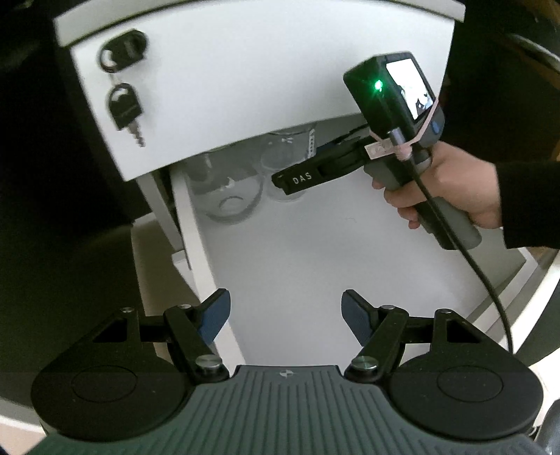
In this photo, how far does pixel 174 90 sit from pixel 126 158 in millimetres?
68

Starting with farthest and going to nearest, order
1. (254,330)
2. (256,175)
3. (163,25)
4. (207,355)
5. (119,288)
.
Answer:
1. (119,288)
2. (256,175)
3. (254,330)
4. (163,25)
5. (207,355)

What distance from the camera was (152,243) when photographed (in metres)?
0.695

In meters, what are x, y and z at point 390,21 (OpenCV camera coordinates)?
(0.097, -0.206, 0.180)

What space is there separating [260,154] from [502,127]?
854 mm

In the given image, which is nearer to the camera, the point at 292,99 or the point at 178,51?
the point at 178,51

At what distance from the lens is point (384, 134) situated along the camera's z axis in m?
0.165

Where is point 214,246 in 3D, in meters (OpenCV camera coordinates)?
(-0.090, 0.014, 0.309)

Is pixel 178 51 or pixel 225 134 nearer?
pixel 178 51

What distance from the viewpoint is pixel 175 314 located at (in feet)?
0.300

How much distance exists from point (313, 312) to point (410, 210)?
5.48 inches

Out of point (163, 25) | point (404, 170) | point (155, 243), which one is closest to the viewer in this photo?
point (163, 25)

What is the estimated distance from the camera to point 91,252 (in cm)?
38.2

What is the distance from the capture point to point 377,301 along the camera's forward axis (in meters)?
0.272

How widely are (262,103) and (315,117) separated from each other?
0.196ft

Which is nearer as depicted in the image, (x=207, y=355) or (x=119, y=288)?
(x=207, y=355)

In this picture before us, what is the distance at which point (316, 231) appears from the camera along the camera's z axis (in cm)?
32.9

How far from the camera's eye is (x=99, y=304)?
33.7 cm

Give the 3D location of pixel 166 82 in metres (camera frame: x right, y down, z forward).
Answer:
(-0.091, -0.112, 0.156)

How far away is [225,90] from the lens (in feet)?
0.602

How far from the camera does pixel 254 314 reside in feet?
0.863

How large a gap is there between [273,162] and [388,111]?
0.175 m

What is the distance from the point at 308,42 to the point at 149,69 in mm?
127
